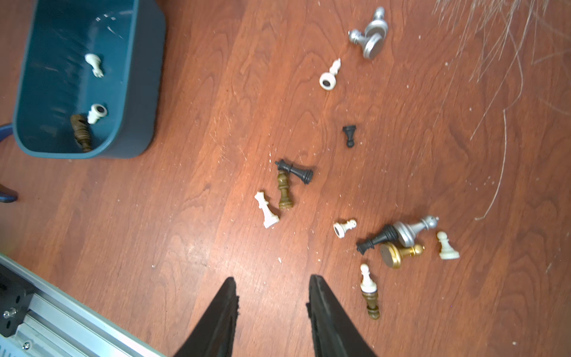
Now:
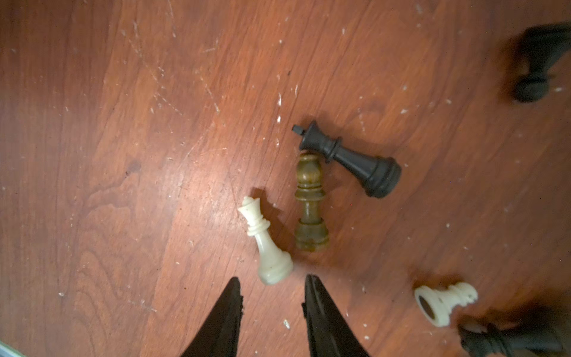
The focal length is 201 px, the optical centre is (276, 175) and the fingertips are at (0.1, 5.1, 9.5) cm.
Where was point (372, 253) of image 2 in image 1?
[313, 213]
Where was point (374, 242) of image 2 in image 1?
[313, 207]
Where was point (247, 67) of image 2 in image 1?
[257, 143]
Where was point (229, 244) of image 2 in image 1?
[250, 217]
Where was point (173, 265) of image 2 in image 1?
[222, 235]
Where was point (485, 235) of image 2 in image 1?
[355, 198]
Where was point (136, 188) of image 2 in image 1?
[207, 196]
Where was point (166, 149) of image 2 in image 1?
[223, 177]
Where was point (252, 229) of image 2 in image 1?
[260, 205]
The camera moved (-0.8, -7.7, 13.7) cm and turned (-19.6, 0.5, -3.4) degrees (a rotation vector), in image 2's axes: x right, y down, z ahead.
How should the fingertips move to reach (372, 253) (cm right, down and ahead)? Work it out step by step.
Same point in image 1: (313, 213)
Lens distortion: small
Without the rotation = (313, 213) rotated by (19.6, -0.5, 3.4) degrees = (311, 146)
Disparity in y = 146 - 253 = -107 px
Pixels from centre = 146 - 175 = -29 px
Depth = (focal length * move down - pixels from centre * move ahead) / disparity = (201 * (-7.7) - (-29) * 13.7) / (-107) = (-1547.7 - (-397.3)) / (-107) = -1150.4 / (-107) = 10.8 cm
Right of the camera: about 5.1 cm
Down from the camera: about 3.9 cm
Offset = (right, down, depth) - fingertips = (5.1, 3.9, 10.8) - (0.1, 5.1, 9.5) = (5.0, -1.2, 1.3) cm
Is that point where the fingertips would close? no
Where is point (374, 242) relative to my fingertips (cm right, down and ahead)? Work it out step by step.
Same point in image 1: (313, 207)
Lens distortion: small
Without the rotation = (313, 207) rotated by (19.6, -0.5, 3.4) degrees = (311, 140)
Disparity in y = 140 - 242 = -102 px
Pixels from centre = 140 - 175 = -35 px
Depth = (focal length * move down - pixels from centre * move ahead) / disparity = (201 * (-7.7) - (-35) * 13.7) / (-102) = (-1547.7 - (-479.5)) / (-102) = -1068.2 / (-102) = 10.5 cm
Right of the camera: about 5.1 cm
Down from the camera: about 3.2 cm
Offset = (right, down, depth) - fingertips = (5.1, 3.2, 10.5) - (0.1, 5.1, 9.5) = (5.0, -1.9, 1.0) cm
Is that point where the fingertips would close? no
